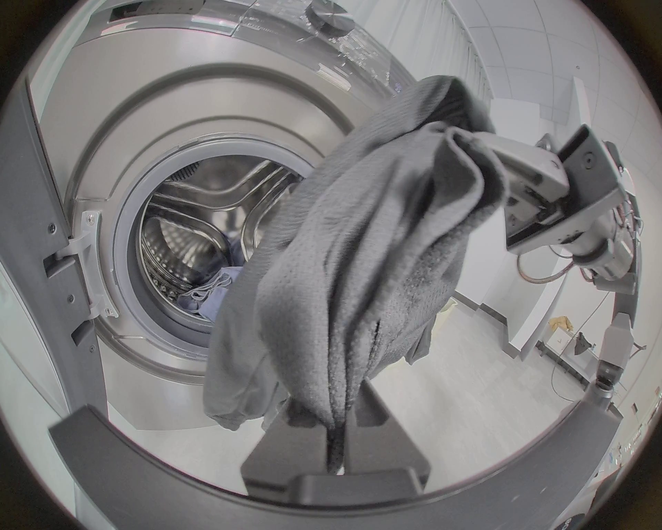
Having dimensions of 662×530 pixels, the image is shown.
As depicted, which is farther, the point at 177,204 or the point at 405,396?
the point at 405,396

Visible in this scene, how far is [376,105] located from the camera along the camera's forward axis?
182 mm

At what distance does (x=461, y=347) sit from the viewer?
39.40 inches

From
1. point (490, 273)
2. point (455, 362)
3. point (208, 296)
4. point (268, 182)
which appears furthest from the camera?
point (490, 273)

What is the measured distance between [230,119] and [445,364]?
1.173 metres

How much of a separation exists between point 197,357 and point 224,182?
14.92 inches

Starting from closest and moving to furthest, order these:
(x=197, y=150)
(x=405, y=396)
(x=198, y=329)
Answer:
(x=197, y=150) < (x=198, y=329) < (x=405, y=396)

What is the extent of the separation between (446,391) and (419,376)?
0.140m

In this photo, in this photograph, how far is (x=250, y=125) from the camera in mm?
142

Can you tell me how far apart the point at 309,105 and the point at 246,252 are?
16.20 inches

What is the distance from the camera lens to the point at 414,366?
27.65 inches

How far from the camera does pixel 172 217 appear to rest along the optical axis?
0.340 m

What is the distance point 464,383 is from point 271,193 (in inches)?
44.95

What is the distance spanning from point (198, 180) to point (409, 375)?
0.964 meters

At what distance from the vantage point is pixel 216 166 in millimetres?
347

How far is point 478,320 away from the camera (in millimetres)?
1583

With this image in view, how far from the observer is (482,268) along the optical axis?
1.802m

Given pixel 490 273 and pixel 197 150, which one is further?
pixel 490 273

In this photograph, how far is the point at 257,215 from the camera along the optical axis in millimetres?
446

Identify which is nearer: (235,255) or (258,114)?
(258,114)

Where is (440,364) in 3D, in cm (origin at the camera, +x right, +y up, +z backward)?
(56.3, -51.5, -76.1)

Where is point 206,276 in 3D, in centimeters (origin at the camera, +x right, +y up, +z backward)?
(-37.3, -3.6, -46.8)

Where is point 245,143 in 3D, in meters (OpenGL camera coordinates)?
(-0.083, 0.118, -0.144)
